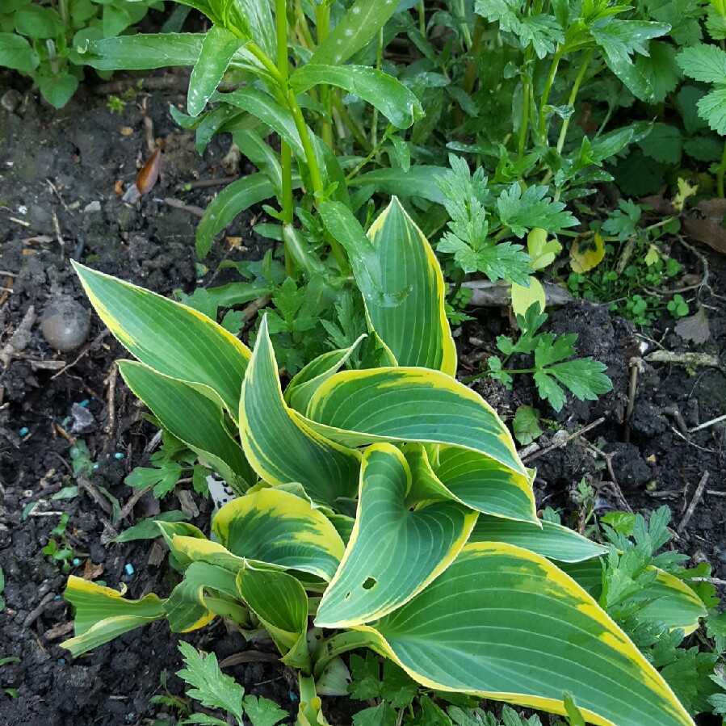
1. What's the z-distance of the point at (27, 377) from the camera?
~33.1 in
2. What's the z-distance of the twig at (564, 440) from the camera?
~31.4 in
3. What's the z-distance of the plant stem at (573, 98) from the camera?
~32.5 in
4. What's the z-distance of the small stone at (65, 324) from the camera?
~33.6 in
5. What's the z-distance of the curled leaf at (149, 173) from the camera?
~37.5 in
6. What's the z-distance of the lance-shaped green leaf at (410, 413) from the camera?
~25.7 in
